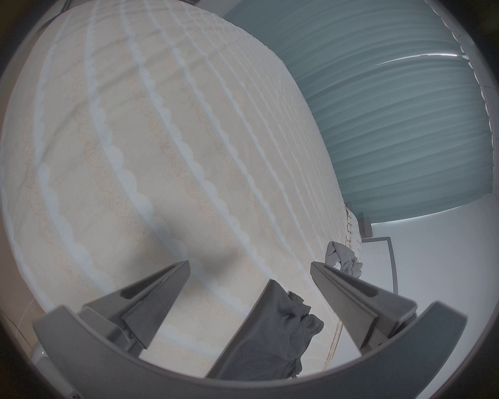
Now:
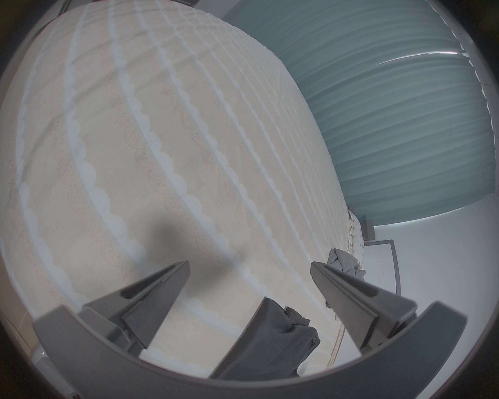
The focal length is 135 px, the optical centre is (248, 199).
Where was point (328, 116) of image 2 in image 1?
[327, 115]
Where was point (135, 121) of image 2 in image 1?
[158, 114]
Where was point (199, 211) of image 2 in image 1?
[215, 195]
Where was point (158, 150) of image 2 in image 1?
[179, 140]
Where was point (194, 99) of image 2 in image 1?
[207, 97]
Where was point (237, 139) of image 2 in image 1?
[245, 135]
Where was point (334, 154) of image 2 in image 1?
[332, 152]
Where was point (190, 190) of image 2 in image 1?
[207, 177]
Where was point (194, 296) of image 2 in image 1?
[210, 272]
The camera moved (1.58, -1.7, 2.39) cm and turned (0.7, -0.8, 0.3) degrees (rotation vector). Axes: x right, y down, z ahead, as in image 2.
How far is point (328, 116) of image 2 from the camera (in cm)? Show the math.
In image 1: (327, 115)
Lens distortion: too large to triangulate
Depth by eye ~ 107.4 cm
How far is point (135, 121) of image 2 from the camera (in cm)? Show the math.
In image 1: (158, 114)
Lens distortion: too large to triangulate
Depth by eye ~ 11.1 cm
